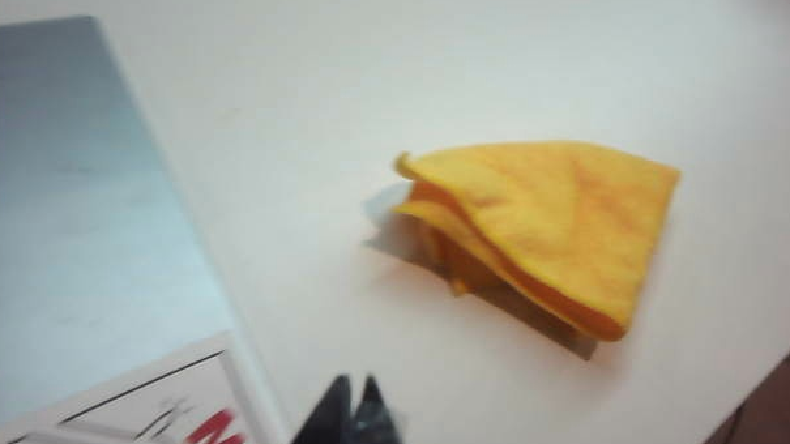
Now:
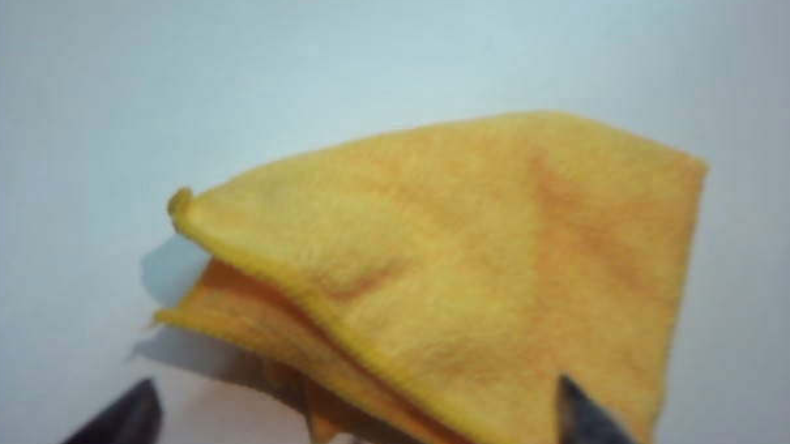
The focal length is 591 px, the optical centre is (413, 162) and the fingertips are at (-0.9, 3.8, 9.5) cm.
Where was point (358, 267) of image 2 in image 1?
[483, 194]
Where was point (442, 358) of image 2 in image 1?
[524, 242]
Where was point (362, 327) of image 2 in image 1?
[485, 220]
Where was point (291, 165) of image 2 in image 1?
[447, 150]
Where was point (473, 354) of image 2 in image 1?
[540, 245]
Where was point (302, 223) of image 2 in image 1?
[457, 171]
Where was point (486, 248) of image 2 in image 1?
[546, 200]
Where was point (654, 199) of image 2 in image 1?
[645, 186]
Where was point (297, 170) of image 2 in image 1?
[450, 151]
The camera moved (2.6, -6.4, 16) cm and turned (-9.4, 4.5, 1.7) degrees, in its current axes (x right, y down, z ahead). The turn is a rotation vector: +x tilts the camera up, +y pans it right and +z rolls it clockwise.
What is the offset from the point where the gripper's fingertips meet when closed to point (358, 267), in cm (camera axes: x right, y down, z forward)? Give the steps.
Match in image 1: (483, 194)
Lens distortion: small
Without the rotation = (483, 194) rotated by (9.4, -4.5, -1.7) degrees = (436, 95)
Parallax in y = 95 - 267 = -172 px
Pixels from centre = 95 - 162 = -67 px
Depth = (focal length * move down - pixels from centre * move ahead) / parallax = (591 * (-6.4) - (-67) * 16) / (-172) = (-3782.4 - (-1072)) / (-172) = -2710.4 / (-172) = 15.8 cm
Right of the camera = (x - centre x) * depth / focal length = (358 - 413) * 15.8 / 591 = -1.5 cm
Down from the camera = (y - centre y) * depth / focal length = (267 - 162) * 15.8 / 591 = 2.8 cm
From the fingertips = (right, down, depth) - fingertips = (-1.5, 2.8, 15.8) - (-0.9, 3.8, 9.5) = (-0.6, -1.0, 6.3) cm
Would the fingertips close on that exact spot? no
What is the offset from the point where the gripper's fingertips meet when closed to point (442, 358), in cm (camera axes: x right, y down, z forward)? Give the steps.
Match in image 1: (524, 242)
Lens distortion: small
Without the rotation = (524, 242) rotated by (9.4, -4.5, -1.7) degrees = (477, 142)
Parallax in y = 142 - 358 = -216 px
Pixels from centre = 142 - 162 = -20 px
Depth = (focal length * move down - pixels from centre * move ahead) / parallax = (591 * (-6.4) - (-20) * 16) / (-216) = (-3782.4 - (-320)) / (-216) = -3462.4 / (-216) = 16.0 cm
Right of the camera = (x - centre x) * depth / focal length = (442 - 413) * 16.0 / 591 = 0.8 cm
Down from the camera = (y - centre y) * depth / focal length = (358 - 162) * 16.0 / 591 = 5.3 cm
From the fingertips = (right, down, depth) - fingertips = (0.8, 5.3, 16.0) - (-0.9, 3.8, 9.5) = (1.7, 1.5, 6.5) cm
Would the fingertips close on that exact spot? no
